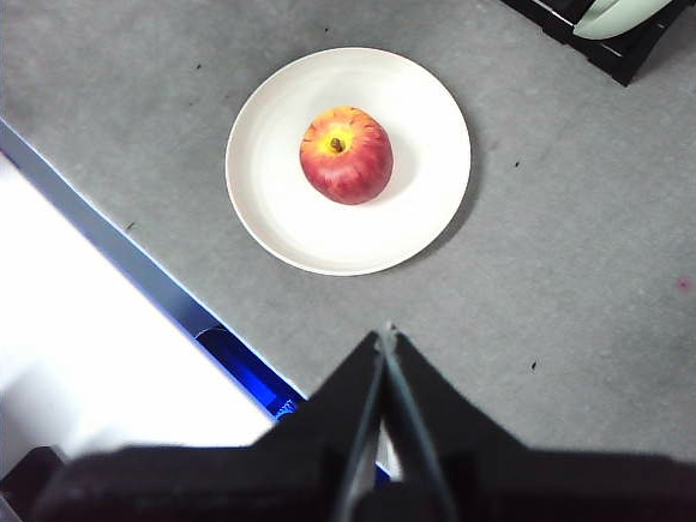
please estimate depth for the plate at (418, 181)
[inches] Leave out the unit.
17.8
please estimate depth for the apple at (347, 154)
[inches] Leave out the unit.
15.5
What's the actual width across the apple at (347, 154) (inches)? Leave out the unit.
2.9
